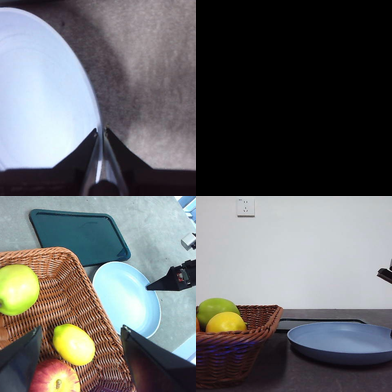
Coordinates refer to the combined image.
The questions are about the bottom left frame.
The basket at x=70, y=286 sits 25 centimetres from the gripper's fingertips.
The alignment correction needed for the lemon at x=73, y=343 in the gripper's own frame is 1 centimetre left and 10 centimetres down.
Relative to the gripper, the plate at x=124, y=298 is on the right.
